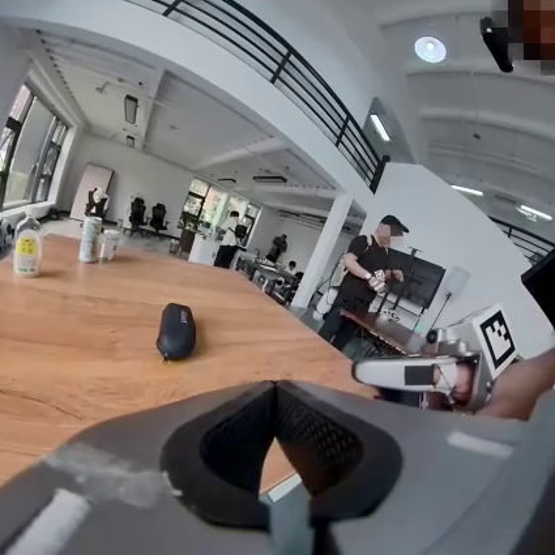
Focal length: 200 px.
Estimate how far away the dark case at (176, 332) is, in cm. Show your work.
Real size ~ 6.8 cm
Edges: (158, 329), (197, 337)
Apparent size = sqrt((197 - 158)**2 + (337 - 329)**2) = 40 px
Depth = focal length * real size / apparent size = 200 * 6.8 / 40 = 34.0 cm
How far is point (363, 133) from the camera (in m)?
2.965
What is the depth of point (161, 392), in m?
0.224
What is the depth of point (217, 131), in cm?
281.6
